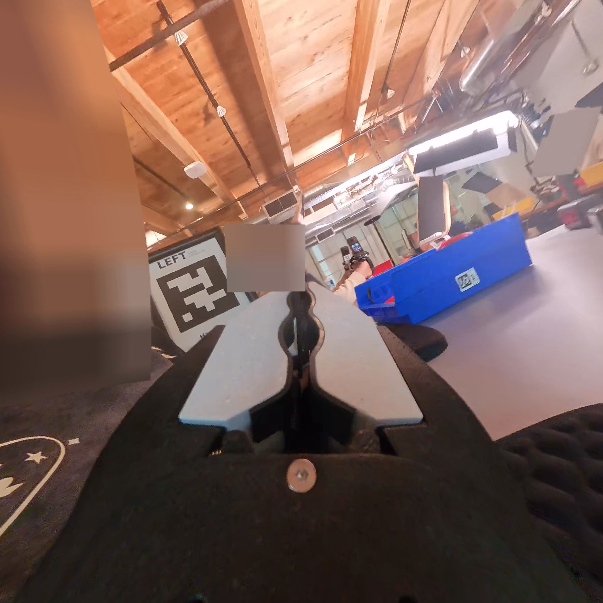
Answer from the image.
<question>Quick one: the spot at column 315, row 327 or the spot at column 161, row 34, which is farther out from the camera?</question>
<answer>the spot at column 161, row 34</answer>
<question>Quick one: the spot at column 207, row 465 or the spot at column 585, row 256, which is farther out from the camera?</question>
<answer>the spot at column 585, row 256</answer>
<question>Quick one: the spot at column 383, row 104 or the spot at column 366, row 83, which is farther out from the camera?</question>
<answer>the spot at column 383, row 104</answer>
